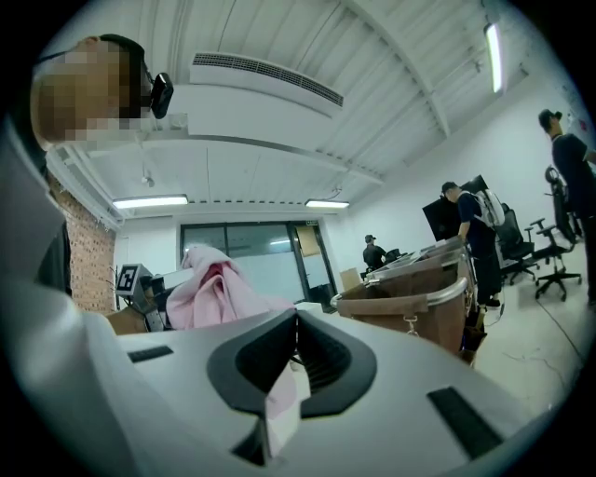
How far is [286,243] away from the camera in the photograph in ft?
11.590

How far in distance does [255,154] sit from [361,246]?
11.132ft

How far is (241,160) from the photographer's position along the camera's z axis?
188.1 centimetres

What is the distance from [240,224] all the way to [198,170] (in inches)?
63.00

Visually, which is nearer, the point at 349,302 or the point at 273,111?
the point at 349,302

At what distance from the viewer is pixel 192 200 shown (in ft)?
7.649

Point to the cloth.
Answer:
(209,290)

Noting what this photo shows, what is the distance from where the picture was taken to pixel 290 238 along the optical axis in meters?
3.620

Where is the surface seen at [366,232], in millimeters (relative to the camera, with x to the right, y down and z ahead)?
(1848, -131, 3600)

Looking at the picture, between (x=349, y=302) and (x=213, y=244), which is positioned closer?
(x=349, y=302)

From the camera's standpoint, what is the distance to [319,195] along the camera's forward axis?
3.353 metres

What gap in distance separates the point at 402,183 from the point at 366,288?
3332mm

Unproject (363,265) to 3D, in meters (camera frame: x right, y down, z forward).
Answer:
(1.824, 0.778, 3.689)

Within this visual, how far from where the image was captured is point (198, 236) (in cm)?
268.2

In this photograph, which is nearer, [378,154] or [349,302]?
[349,302]

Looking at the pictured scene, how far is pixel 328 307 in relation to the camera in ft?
11.228

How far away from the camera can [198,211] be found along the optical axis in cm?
243.3

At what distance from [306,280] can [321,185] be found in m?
2.285
